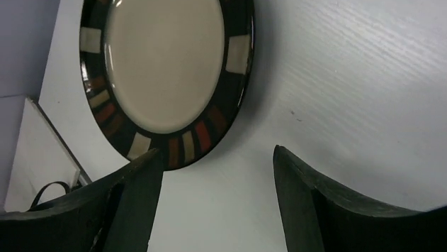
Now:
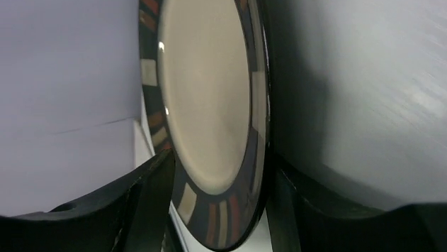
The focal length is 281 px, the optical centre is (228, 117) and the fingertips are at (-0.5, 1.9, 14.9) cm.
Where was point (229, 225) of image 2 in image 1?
[197, 144]
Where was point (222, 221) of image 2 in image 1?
[187, 145]
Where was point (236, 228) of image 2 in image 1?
[207, 141]
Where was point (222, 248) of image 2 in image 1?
[190, 161]
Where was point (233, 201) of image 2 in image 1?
[200, 127]
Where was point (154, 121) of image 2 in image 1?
[95, 84]
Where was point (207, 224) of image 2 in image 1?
[167, 154]
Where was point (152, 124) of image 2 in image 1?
[94, 87]
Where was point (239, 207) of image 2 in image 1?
[208, 128]
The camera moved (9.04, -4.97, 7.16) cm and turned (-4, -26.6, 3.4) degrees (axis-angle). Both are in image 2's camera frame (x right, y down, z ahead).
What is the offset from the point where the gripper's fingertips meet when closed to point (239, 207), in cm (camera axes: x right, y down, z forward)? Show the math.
In image 1: (208, 128)
Lens distortion: small
Corrected for the turn = (208, 128) rotated by (4, 26.6, -3.4) degrees = (345, 105)
Parallax in x = 345 - 239 = 106 px
Pixels from centre = 345 - 228 = 117 px
Depth = (focal length × move right - pixels from centre × move ahead) / parallax = (281 × 9.04 - 117 × 7.16) / 106 = (2540.24 - 837.72) / 106 = 1702.52 / 106 = 16.1 cm
Right of the camera = (x - centre x) × depth / focal length = (239 - 228) × 16.1 / 281 = 0.6 cm
Down from the camera = (y - centre y) × depth / focal length = (207 - 117) × 16.1 / 281 = 5.2 cm
Offset = (right, down, depth) - fingertips = (0.6, 5.2, 16.1) - (-0.5, 1.9, 14.9) = (1.1, 3.3, 1.2) cm
If I closed now, would that point be between the fingertips? no
